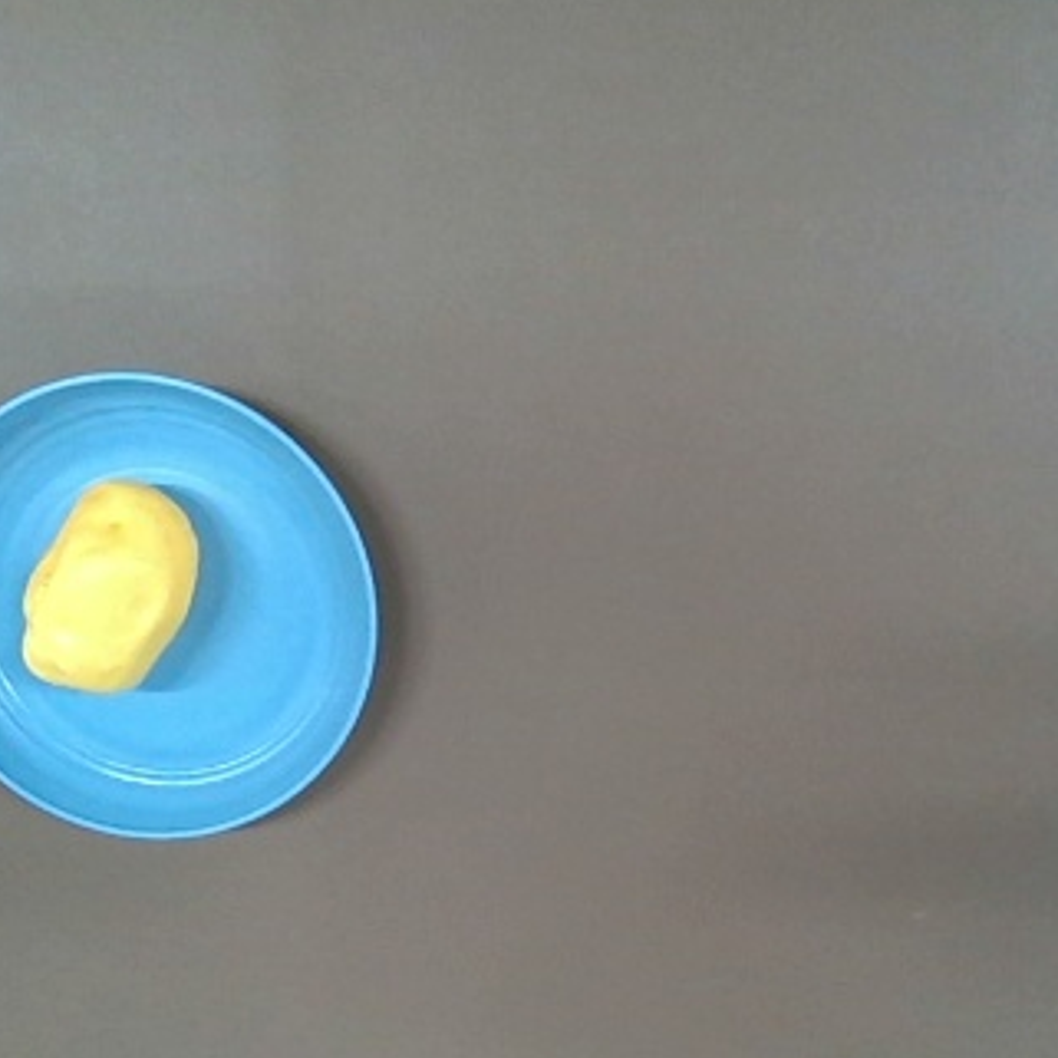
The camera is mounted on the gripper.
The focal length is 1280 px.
the potato at (x=113, y=585) real-world length	8.7 centimetres
the potato at (x=113, y=585) - width	5.8 centimetres
range to the plate at (x=281, y=674)	55.0 centimetres
